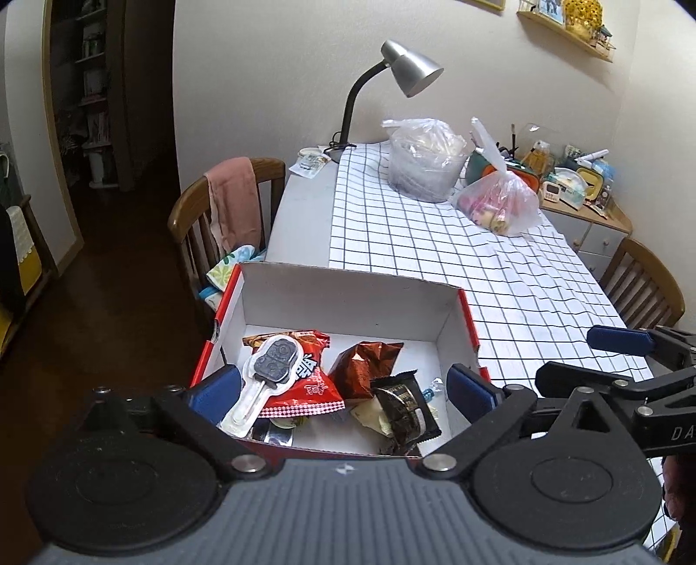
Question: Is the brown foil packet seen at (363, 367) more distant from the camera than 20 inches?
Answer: nope

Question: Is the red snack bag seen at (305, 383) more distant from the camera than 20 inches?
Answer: nope

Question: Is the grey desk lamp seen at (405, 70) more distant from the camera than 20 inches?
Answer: yep

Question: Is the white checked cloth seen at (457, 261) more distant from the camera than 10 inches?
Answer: yep

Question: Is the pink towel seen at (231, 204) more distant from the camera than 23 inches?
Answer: yep

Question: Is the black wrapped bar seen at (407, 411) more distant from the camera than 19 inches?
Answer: nope

